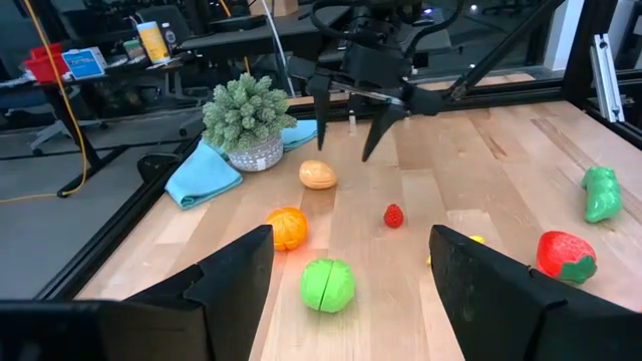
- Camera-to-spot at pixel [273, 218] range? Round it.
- 38 centimetres.
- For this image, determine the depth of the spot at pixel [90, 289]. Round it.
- 37 centimetres.
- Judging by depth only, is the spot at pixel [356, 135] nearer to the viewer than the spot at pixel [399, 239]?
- No.
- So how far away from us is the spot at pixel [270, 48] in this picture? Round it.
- 94 centimetres.
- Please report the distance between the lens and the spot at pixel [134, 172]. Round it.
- 250 centimetres.
